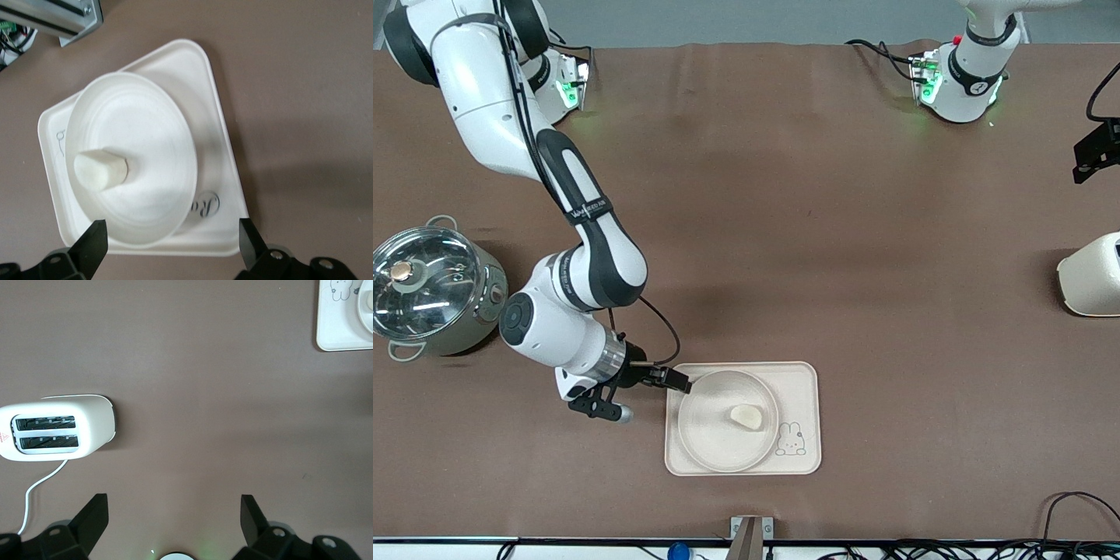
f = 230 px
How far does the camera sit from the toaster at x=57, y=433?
About 19.5 inches
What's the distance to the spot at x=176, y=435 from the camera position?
About 25.3 inches
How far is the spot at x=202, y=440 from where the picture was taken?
About 25.3 inches
